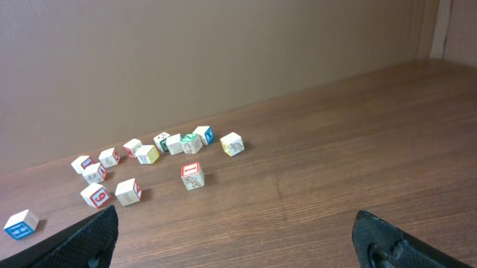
<question>Width across the baseball cube near (191, 170), please.
Options: 35 millimetres | 60 millimetres</question>
<answer>35 millimetres</answer>
